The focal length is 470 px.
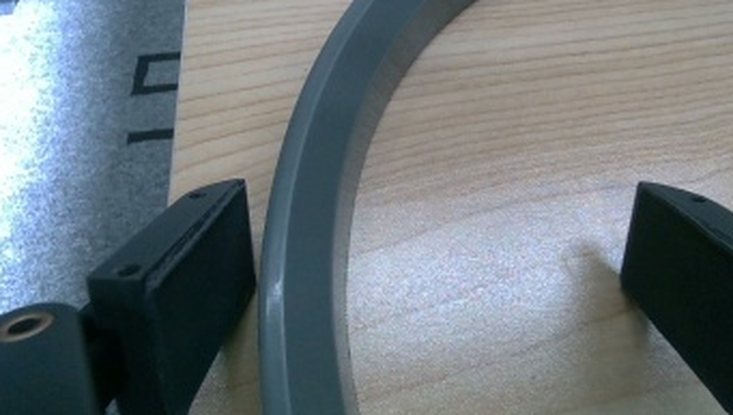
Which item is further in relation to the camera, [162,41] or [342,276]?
[162,41]

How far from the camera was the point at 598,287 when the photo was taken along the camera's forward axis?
0.328 ft

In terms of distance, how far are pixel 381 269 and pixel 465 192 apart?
2.8 cm

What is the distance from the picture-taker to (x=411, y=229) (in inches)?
4.27

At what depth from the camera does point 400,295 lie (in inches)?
4.01

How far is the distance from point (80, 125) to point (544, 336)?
100.6cm

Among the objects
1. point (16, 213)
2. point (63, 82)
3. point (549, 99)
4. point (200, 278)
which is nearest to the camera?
point (200, 278)

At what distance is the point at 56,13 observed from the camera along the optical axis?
1.041 m

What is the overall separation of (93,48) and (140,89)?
16.8 centimetres

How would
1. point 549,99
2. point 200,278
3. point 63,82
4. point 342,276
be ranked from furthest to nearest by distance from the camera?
point 63,82, point 549,99, point 342,276, point 200,278

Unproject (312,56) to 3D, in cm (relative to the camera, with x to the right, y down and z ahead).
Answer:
(-1.5, -4.3, 13.2)

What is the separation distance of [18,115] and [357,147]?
1.069 meters

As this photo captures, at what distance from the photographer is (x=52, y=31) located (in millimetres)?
1018

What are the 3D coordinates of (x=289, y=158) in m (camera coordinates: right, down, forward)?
(-0.014, -0.009, 0.087)

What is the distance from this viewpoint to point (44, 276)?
773mm

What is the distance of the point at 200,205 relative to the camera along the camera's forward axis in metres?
0.083

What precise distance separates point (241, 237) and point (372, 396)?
41 millimetres

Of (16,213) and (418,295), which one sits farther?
(16,213)

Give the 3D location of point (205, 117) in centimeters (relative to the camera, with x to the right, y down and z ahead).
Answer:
(-4.2, -2.4, 12.5)

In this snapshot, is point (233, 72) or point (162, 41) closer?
point (233, 72)

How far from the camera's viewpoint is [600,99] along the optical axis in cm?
12.1

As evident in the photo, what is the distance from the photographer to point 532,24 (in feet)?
0.438

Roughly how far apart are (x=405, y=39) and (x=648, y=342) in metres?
0.085
